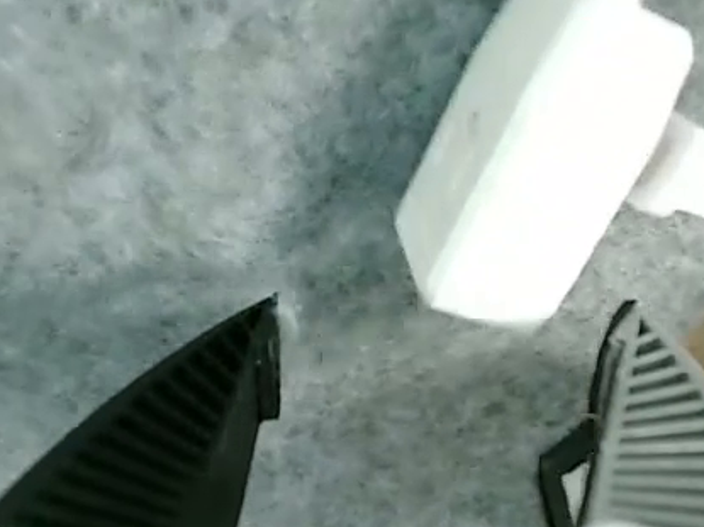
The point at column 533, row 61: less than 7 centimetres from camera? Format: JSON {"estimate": false}
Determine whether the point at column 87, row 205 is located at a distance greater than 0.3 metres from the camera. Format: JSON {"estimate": false}
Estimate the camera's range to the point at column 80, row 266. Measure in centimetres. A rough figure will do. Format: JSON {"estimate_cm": 13}
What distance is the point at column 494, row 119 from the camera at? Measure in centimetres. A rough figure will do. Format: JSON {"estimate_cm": 11}
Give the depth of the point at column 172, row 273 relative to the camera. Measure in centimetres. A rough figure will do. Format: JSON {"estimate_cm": 13}
